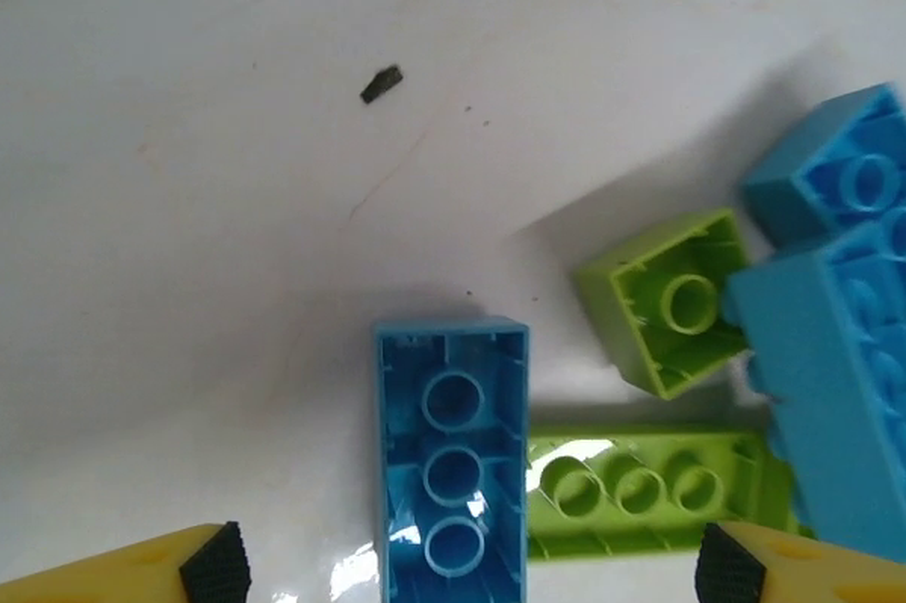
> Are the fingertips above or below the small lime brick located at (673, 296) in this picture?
Below
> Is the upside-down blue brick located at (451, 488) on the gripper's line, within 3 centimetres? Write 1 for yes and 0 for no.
1
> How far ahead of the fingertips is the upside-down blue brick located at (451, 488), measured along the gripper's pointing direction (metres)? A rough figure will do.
About 0.03 metres
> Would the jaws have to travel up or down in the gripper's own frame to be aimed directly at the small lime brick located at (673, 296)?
Up
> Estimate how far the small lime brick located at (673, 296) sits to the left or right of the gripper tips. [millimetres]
Right: 47 millimetres
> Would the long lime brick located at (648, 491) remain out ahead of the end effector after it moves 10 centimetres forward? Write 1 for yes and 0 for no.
0
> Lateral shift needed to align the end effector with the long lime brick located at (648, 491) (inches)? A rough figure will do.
Right: 2 inches
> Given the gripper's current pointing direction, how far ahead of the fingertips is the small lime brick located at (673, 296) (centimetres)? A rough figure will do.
About 6 centimetres
